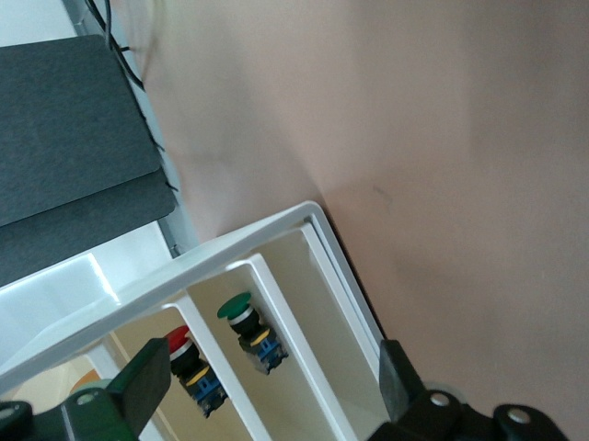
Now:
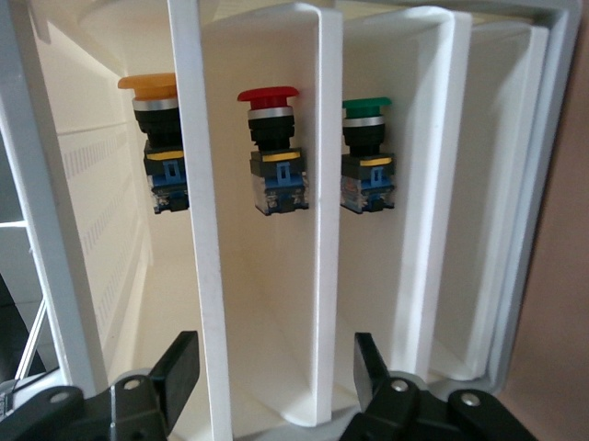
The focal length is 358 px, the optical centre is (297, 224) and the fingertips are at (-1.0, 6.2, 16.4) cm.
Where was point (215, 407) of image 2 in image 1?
out of view
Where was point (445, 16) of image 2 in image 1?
[245, 262]
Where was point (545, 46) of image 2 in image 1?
[314, 230]
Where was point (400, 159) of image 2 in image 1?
[274, 325]
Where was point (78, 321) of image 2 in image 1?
out of view
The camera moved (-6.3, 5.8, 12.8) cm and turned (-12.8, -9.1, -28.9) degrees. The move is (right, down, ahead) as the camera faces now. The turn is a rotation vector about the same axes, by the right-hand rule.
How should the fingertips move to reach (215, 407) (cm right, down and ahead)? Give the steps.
Same point in image 1: out of view, so can't triangulate
Depth by eye ~ 19.9 cm
Right of the camera = (x - centre x) * depth / focal length = (215 - 297) * 19.9 / 358 = -4.6 cm
Down from the camera = (y - centre y) * depth / focal length = (407 - 224) * 19.9 / 358 = 10.2 cm
From the fingertips = (right, down, depth) - fingertips = (-4.6, 10.2, 19.9) - (-1.0, 6.2, 16.4) = (-3.6, 4.0, 3.5) cm
If I closed now, would that point be between the fingertips? no
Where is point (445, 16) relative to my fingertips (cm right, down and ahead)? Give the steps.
Same point in image 1: (245, 262)
Lens distortion: small
With the camera's turn undone = (245, 262) rotated by (12.8, 9.1, 28.9) degrees = (308, 169)
Disparity in y = 169 - 16 = 153 px
Pixels from centre = 169 - 224 = -55 px
Depth = (focal length * move down - pixels from centre * move ahead) / disparity = (358 * 5.8 - (-55) * 12.8) / 153 = (2076.4 - (-704)) / 153 = 2780.4 / 153 = 18.2 cm
Right of the camera = (x - centre x) * depth / focal length = (445 - 297) * 18.2 / 358 = 7.5 cm
Down from the camera = (y - centre y) * depth / focal length = (16 - 224) * 18.2 / 358 = -10.6 cm
From the fingertips = (right, down, depth) - fingertips = (7.5, -10.6, 18.2) - (-1.0, 6.2, 16.4) = (8.5, -16.8, 1.8) cm
If I closed now, would that point be between the fingertips? no
